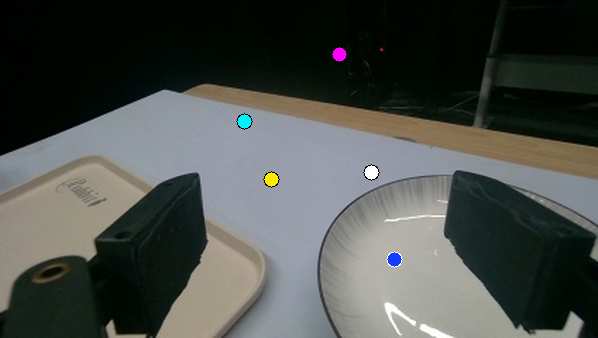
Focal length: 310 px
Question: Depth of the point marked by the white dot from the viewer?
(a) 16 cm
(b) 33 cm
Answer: b

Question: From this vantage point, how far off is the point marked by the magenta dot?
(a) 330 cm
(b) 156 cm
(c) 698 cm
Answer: b

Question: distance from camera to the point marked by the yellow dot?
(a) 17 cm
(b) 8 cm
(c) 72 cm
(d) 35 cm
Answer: d

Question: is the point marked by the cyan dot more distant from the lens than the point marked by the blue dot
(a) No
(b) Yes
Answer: b

